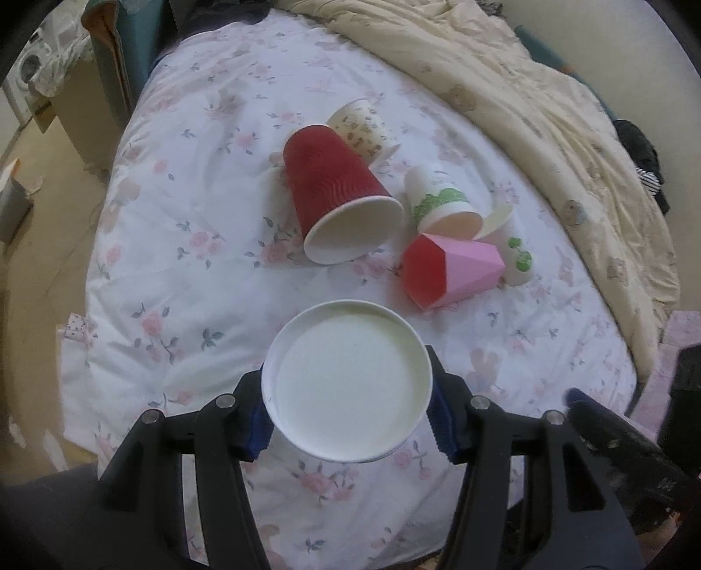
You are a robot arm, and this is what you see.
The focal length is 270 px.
1. Guess how far the cream duvet at pixel (548,110) is from the lens.
45.9 cm
2. The spot at pixel (176,100) is less than 15 cm from camera, true?
No
3. Who's closer to the camera, the spot at pixel (203,395) or the spot at pixel (423,55)?
The spot at pixel (203,395)
4. What depth would a depth sensor at the camera report for the spot at pixel (173,395)?
16.9 cm
5. how about the spot at pixel (161,357), is it farther than 8 cm from the camera
Yes
6. how far apart the spot at pixel (153,336) and the cream duvet at pixel (548,110)
88.9 cm
7. Estimate the camera's range to the spot at pixel (314,187).
19.8 cm
8. The spot at pixel (153,336): more than 40 cm from the lens or not?
No
